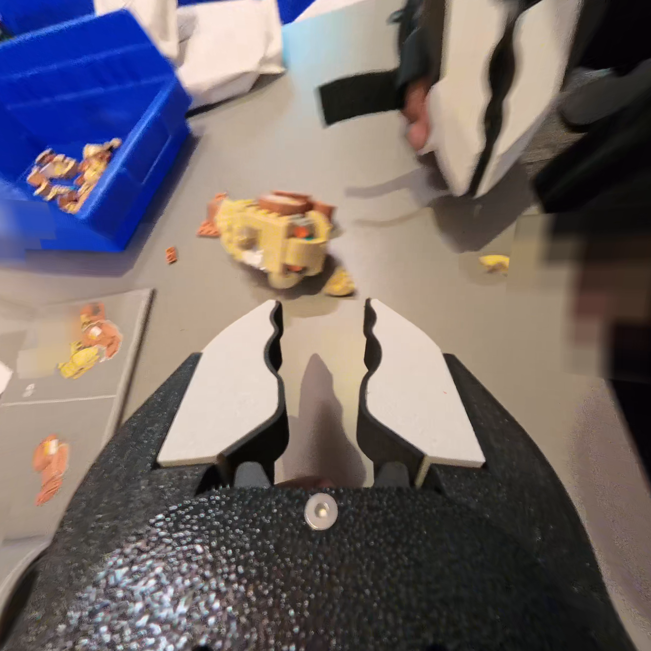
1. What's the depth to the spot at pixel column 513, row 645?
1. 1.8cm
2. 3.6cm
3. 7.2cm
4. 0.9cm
2. 3.6cm
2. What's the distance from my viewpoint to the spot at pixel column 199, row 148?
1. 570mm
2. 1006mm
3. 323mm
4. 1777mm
3. 323mm
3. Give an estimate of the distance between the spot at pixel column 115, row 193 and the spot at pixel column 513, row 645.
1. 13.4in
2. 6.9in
1. 13.4in
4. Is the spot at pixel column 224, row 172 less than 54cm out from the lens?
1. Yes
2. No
1. Yes
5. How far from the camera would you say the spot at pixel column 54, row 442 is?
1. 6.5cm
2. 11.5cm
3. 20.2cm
3. 20.2cm
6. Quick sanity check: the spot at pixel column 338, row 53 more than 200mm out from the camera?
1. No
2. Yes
2. Yes
